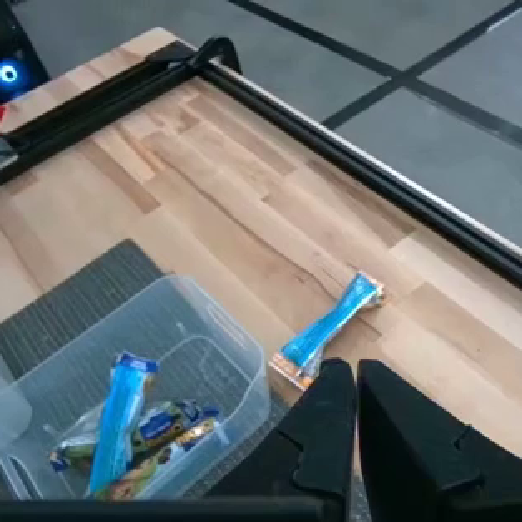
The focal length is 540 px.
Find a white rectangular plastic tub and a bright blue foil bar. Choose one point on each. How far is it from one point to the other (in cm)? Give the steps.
White rectangular plastic tub: at (173, 326), depth ≈ 51.1 cm
Bright blue foil bar: at (133, 368), depth ≈ 45.8 cm
Offset in the image plane ≈ 3.8 cm
Depth offset = 51.1 - 45.8 = 5.3 cm
Distance = sqrt(offset in the image plane^2 + depth offset^2) = sqrt(3.8^2 + 5.3^2) = 6.5 cm
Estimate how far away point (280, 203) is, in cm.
62.7
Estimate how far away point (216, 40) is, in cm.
79.7
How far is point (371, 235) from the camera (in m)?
0.581
